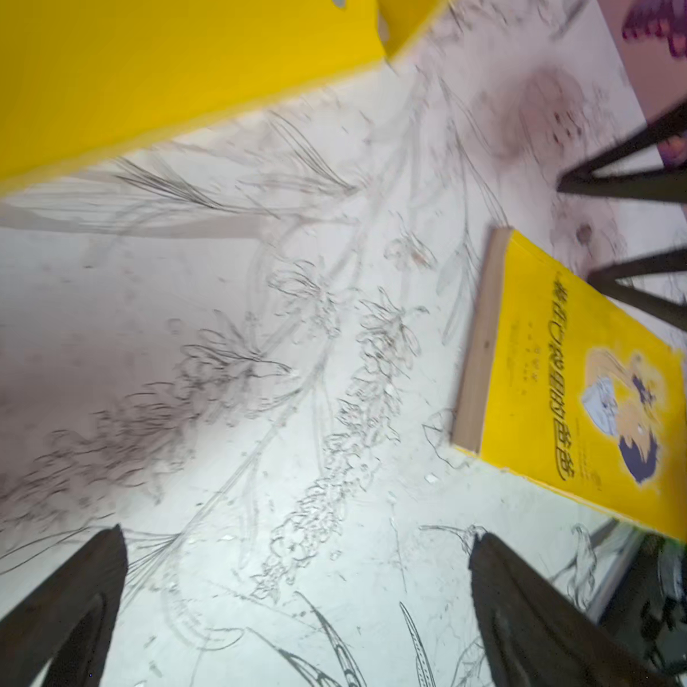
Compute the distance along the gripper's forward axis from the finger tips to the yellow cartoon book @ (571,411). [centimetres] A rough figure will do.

14 cm

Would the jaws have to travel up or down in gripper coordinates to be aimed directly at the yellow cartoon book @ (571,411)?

Down

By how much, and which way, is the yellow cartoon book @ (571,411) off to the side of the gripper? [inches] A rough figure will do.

Right: 7 in

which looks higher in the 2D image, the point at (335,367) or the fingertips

The point at (335,367)

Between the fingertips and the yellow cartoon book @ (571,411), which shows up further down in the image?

The fingertips

